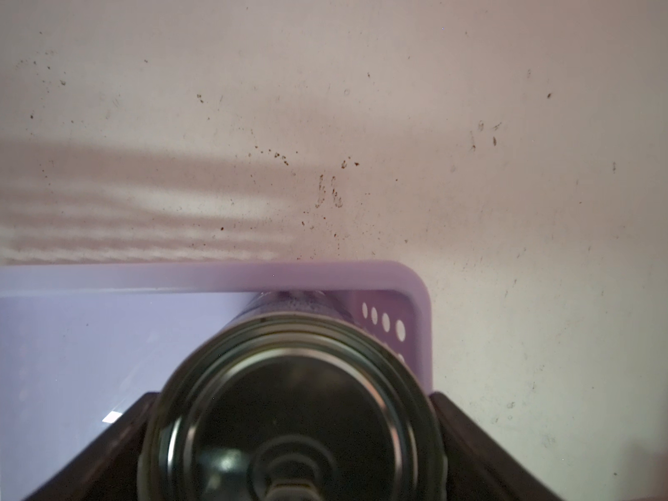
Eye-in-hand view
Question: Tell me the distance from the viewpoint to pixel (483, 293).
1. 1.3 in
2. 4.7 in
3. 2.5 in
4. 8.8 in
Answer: 4. 8.8 in

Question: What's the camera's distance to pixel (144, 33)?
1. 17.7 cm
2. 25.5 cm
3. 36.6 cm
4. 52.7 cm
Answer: 1. 17.7 cm

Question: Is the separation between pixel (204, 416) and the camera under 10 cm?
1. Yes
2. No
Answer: 1. Yes

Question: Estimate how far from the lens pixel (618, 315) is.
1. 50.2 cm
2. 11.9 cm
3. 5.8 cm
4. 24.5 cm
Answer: 4. 24.5 cm

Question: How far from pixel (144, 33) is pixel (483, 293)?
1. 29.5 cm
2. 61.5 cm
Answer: 1. 29.5 cm

